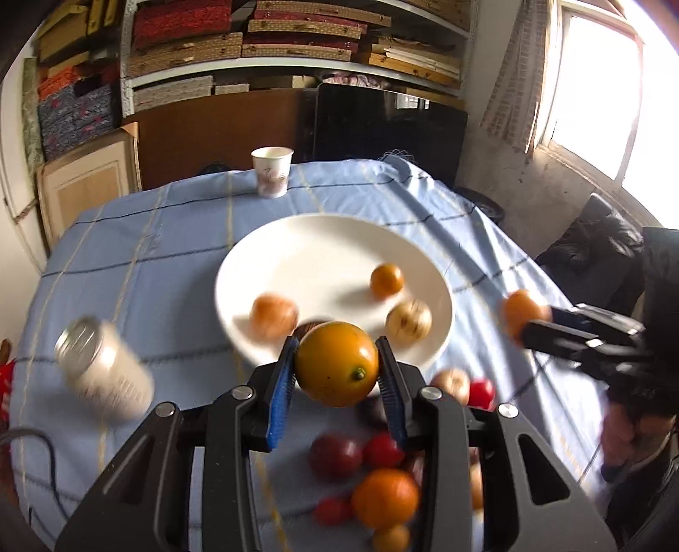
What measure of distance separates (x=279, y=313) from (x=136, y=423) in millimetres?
178

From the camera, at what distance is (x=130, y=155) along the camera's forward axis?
2.576 ft

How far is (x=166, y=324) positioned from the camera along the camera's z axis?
0.241 meters

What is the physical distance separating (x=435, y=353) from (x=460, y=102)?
173.8cm

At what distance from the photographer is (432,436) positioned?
61 millimetres

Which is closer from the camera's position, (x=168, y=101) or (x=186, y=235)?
(x=186, y=235)

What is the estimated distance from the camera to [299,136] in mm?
1133

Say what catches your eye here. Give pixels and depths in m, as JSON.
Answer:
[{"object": "paper cup", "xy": [271, 169], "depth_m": 0.416}, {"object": "yellow-orange citrus fruit", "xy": [335, 368], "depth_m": 0.094}, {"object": "white oval plate", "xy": [322, 251], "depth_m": 0.348}]

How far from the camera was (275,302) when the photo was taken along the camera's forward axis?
0.224 metres

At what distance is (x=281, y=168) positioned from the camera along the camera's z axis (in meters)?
0.424

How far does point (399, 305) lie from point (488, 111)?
5.250 feet

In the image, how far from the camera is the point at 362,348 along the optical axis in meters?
0.098

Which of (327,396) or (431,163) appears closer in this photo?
(327,396)

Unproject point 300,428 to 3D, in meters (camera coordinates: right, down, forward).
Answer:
(-0.030, 0.123, 0.190)

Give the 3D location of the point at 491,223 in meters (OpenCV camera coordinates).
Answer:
(0.316, -0.115, 0.456)

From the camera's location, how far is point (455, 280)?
0.349m

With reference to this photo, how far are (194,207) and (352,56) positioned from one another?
3.938 ft

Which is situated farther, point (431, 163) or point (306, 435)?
point (431, 163)
